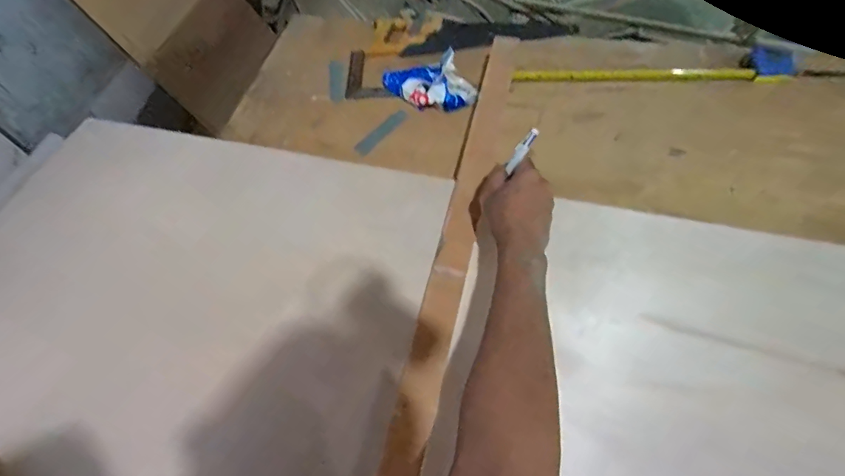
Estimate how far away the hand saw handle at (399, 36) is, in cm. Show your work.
Edge pixels: (364, 50), (442, 24)
True size ≈ 16.4 cm
Size in pixels = √((442 - 364)² + (50 - 24)²) = 82 px
Focal length ≈ 440 px
Depth = focal length × true size / size in pixels = 440 × 16.4 / 82 = 88.0 cm
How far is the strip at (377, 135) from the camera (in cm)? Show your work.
Edge pixels: (357, 153), (404, 110)
True size ≈ 11.0 cm
Size in pixels = √((404 - 357)² + (153 - 110)²) = 64 px
Depth = focal length × true size / size in pixels = 440 × 11.0 / 64 = 75.6 cm
